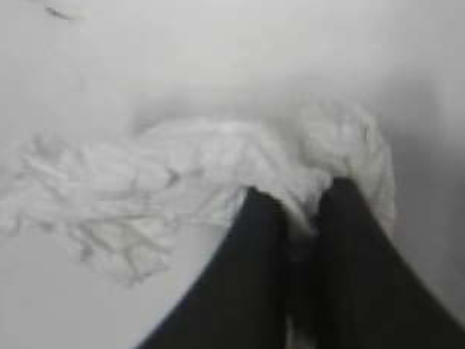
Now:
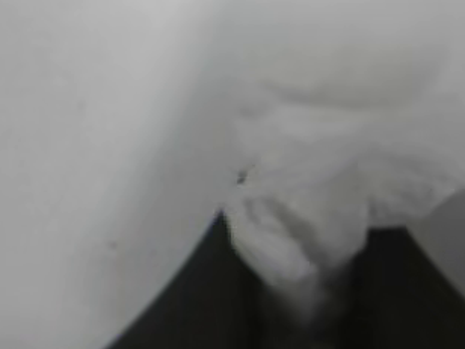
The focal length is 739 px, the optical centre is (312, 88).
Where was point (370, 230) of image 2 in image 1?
on the gripper
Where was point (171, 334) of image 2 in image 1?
on the gripper
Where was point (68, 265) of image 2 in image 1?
out of view
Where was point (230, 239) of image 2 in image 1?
on the gripper
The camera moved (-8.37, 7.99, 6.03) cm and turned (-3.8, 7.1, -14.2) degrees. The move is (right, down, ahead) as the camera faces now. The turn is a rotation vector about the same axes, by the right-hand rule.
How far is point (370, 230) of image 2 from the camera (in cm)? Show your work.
Same point in image 1: it moves with the camera, so can't triangulate
Estimated depth ≈ 10.0 cm
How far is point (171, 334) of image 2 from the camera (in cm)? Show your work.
Same point in image 1: it moves with the camera, so can't triangulate
Estimated depth ≈ 7.8 cm
